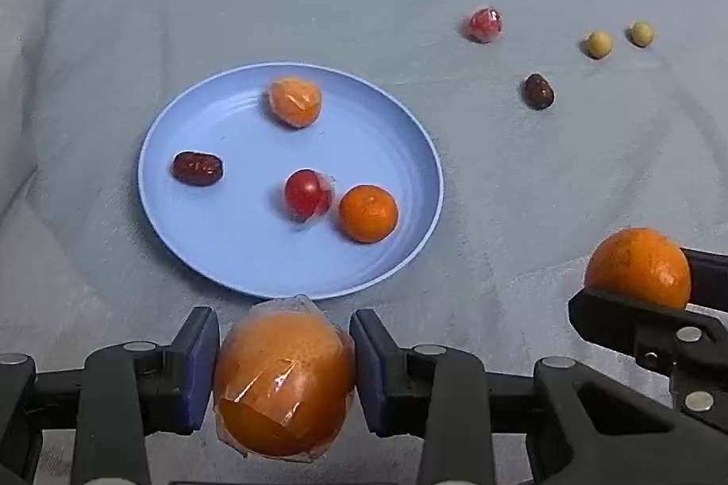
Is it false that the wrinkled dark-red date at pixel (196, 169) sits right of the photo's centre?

yes

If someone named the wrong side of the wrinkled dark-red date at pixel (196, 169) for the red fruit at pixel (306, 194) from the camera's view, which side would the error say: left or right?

left

